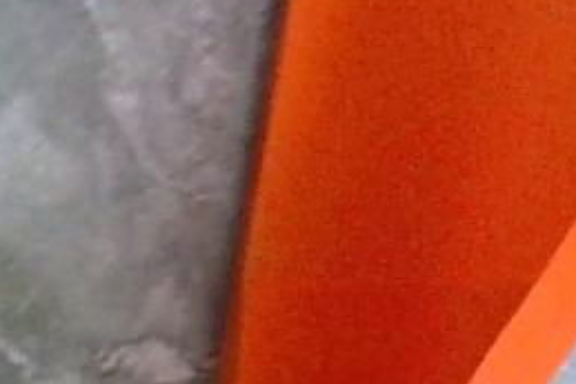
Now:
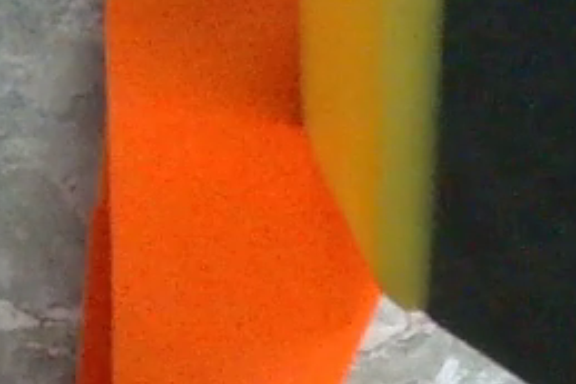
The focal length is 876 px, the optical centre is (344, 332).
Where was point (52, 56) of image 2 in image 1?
[251, 76]
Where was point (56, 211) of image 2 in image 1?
[227, 249]
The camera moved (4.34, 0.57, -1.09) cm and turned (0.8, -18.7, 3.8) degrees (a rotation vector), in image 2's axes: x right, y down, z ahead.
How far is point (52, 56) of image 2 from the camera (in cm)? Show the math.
Match in image 1: (251, 76)
Lens distortion: small
Corrected for the turn = (251, 76) rotated by (-0.8, 18.7, -3.8) degrees = (523, 83)
Shift in x = 523 - 52 = 471 px
Pixels from centre = 523 - 344 = 179 px
Depth = (focal length * move right - pixels from centre * move ahead) / shift = (876 * 4.34 - 179 * (-1.09)) / 471 = (3801.84 - (-195.11)) / 471 = 3996.95 / 471 = 8.5 cm
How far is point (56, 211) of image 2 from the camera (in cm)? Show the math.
Match in image 1: (227, 249)
Lens distortion: small
Corrected for the turn = (227, 249) rotated by (-0.8, 18.7, -3.8) degrees = (511, 259)
Shift in x = 511 - 56 = 455 px
Pixels from centre = 511 - 344 = 167 px
Depth = (focal length * move right - pixels from centre * move ahead) / shift = (876 * 4.34 - 167 * (-1.09)) / 455 = (3801.84 - (-182.03)) / 455 = 3983.87 / 455 = 8.8 cm
